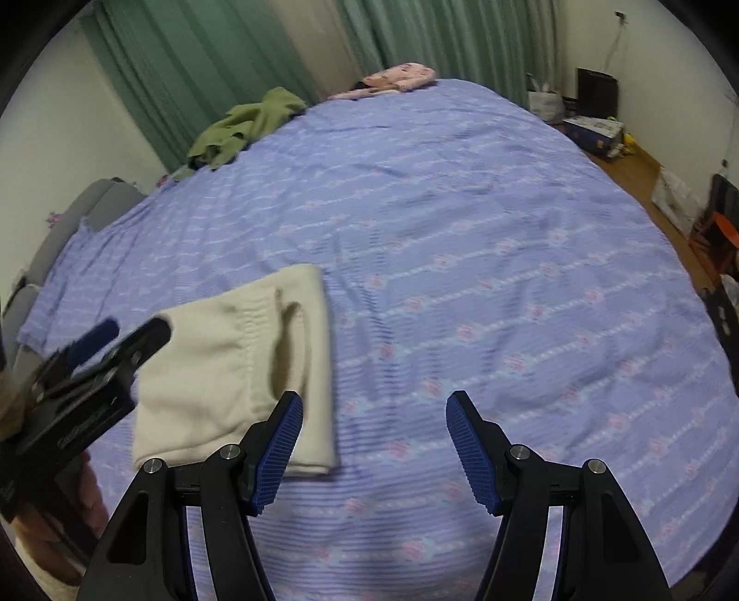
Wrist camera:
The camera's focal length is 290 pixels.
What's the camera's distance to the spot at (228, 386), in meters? 0.268
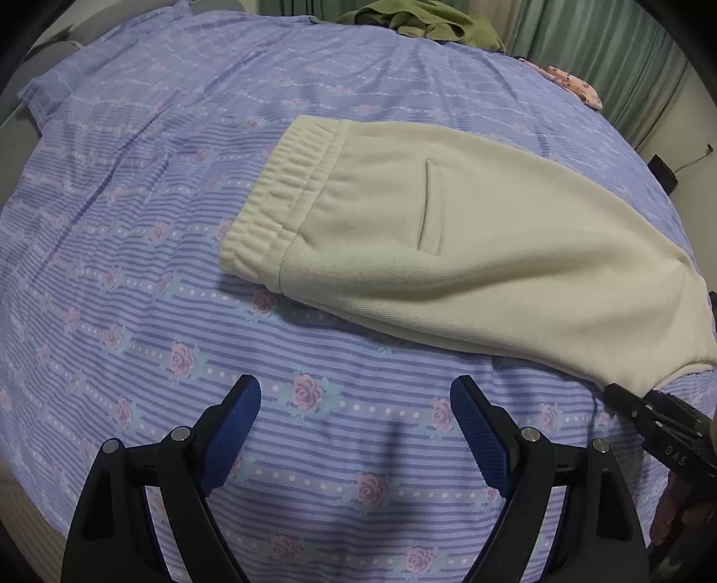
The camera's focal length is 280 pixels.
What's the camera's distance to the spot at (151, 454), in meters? 0.059
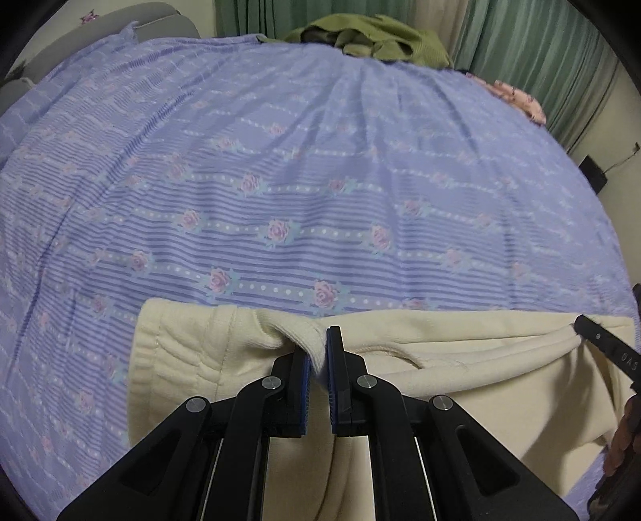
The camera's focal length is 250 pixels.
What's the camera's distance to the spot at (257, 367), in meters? 0.120
